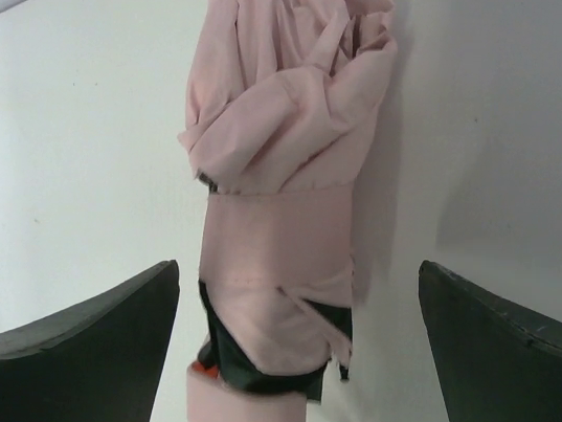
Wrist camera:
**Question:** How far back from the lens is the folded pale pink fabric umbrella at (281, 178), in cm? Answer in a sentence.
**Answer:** The distance from the camera to the folded pale pink fabric umbrella at (281, 178) is 13 centimetres.

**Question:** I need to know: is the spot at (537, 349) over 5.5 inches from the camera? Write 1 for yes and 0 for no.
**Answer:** 0

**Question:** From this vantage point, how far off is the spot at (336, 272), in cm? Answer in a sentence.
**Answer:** Looking through the camera, the spot at (336, 272) is about 13 centimetres away.

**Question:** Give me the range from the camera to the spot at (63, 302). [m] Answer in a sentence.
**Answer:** In camera coordinates, the spot at (63, 302) has a depth of 0.35 metres.

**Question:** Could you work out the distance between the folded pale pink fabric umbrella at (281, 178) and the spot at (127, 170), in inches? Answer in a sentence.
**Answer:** The distance of the folded pale pink fabric umbrella at (281, 178) from the spot at (127, 170) is about 7 inches.

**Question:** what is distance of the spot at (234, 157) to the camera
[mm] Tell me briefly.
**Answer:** The depth of the spot at (234, 157) is 123 millimetres.

